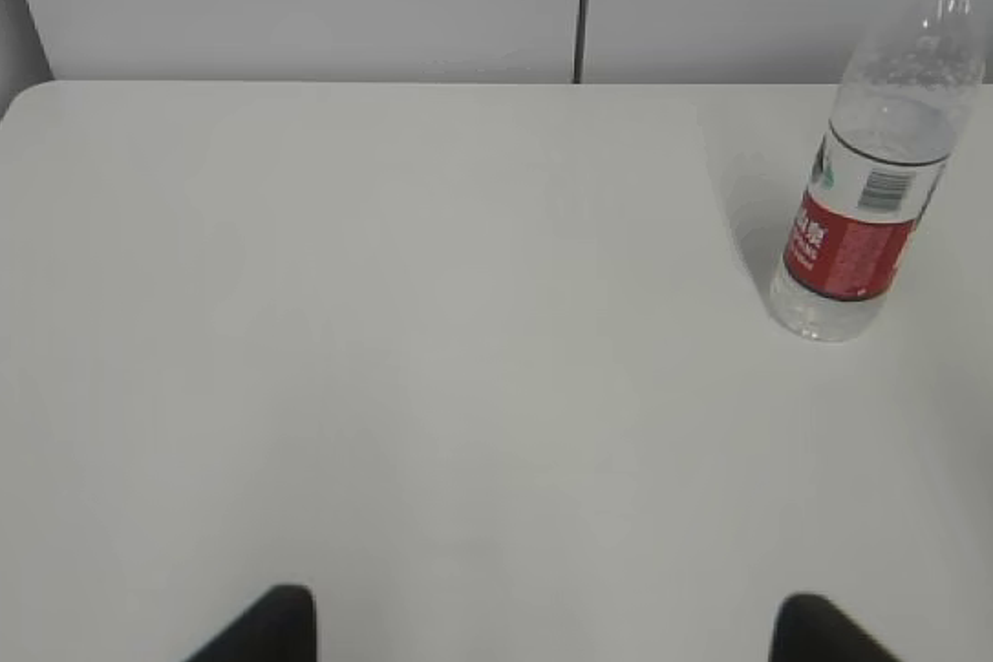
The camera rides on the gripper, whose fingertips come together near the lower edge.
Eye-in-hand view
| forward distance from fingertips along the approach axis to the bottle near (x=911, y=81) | 13.3 in |
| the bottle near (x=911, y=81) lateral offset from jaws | Right: 6.5 in |
